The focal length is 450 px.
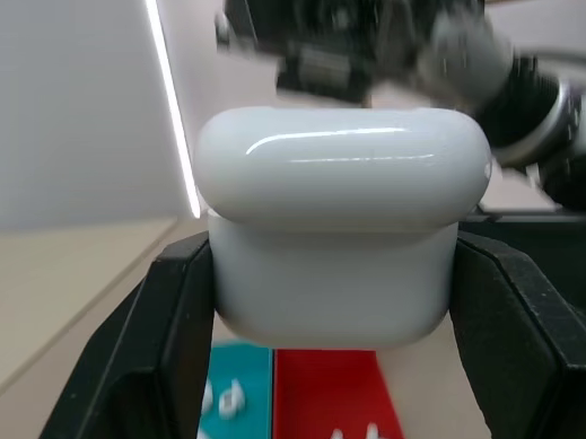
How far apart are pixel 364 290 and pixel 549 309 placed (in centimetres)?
3.3

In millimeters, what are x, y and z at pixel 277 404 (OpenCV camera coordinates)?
(-9, 109, 259)

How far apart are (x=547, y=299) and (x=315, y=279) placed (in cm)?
4.0

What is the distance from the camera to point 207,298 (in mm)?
90

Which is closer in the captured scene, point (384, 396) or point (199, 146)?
point (199, 146)

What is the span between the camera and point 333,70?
17.0cm

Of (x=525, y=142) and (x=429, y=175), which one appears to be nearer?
(x=429, y=175)

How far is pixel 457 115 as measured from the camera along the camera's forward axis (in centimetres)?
7.7

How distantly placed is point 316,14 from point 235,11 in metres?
0.029

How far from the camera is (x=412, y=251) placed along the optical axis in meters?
0.085

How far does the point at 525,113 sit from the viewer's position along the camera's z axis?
275 mm

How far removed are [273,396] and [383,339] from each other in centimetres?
18.8

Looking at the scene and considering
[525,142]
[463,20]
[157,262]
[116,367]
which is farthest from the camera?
[525,142]

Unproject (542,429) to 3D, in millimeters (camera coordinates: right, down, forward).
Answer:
(36, 30, 63)

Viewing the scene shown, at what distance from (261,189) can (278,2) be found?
0.108 m

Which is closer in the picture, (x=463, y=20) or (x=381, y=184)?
(x=381, y=184)

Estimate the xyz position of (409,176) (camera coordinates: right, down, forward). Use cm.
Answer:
(1.9, -0.7, 7.1)

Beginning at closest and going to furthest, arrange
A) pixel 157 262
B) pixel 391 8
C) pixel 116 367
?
pixel 116 367, pixel 157 262, pixel 391 8

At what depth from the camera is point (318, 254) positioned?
0.087 metres

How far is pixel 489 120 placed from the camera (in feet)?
0.920

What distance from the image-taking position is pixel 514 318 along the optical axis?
6.8 centimetres

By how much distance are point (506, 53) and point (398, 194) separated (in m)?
0.233

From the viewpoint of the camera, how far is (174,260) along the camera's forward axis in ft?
0.270
